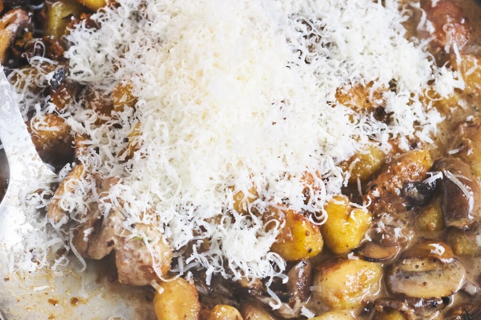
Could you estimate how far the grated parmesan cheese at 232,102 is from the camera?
The grated parmesan cheese at 232,102 sits about 48.5 cm away.
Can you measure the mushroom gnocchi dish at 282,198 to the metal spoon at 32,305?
Approximately 10.2 cm.
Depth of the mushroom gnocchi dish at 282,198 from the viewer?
Maybe 49.2 cm.
